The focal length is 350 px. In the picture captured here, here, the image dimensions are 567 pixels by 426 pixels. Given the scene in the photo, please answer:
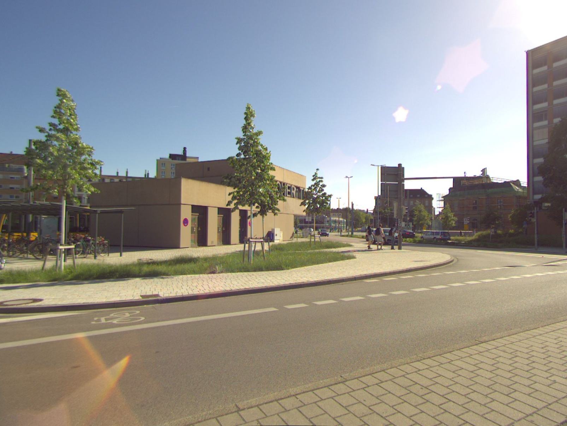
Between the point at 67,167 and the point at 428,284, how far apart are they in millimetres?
11045

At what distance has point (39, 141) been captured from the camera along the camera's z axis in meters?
11.4

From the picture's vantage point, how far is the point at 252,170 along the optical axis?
13.5 m

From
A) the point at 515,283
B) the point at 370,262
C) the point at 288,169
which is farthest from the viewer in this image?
the point at 288,169

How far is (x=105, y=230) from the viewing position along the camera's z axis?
1034 inches

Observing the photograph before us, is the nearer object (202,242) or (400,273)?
(400,273)

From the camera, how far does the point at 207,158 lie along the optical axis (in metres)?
33.8

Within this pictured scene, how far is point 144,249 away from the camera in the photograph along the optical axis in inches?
819

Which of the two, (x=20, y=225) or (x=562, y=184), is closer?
(x=20, y=225)

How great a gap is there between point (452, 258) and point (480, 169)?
1569 centimetres

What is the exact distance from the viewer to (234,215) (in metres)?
29.3

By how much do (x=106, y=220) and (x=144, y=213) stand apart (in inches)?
151

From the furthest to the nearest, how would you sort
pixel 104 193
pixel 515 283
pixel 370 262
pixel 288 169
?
pixel 288 169 > pixel 104 193 > pixel 370 262 > pixel 515 283

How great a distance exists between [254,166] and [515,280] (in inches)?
371

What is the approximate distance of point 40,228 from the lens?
77.6 feet

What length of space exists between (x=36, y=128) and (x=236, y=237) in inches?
755

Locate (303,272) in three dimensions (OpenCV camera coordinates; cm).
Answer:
(62, 172, 1048)

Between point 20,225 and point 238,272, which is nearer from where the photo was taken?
point 238,272

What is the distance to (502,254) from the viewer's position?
720 inches

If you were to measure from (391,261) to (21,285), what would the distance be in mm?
11705

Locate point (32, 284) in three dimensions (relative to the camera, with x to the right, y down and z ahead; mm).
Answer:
(-6358, 1741, 8959)

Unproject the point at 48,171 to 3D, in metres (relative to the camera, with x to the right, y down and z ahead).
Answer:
(-7.14, -1.21, 10.79)

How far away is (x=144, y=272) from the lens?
36.1ft
